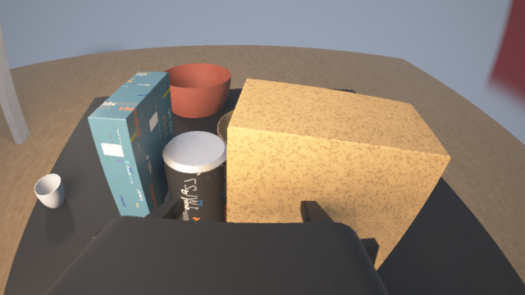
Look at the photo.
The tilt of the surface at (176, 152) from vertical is 90 degrees.
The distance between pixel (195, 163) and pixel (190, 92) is 289 mm.
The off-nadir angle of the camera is 54 degrees.
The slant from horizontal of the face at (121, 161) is 90 degrees.
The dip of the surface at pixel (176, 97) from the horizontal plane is 83 degrees.
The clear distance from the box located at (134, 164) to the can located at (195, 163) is 6 mm.
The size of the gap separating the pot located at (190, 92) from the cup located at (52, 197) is 265 mm.
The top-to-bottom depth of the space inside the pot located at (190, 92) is 70 mm.
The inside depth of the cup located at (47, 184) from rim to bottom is 32 mm.
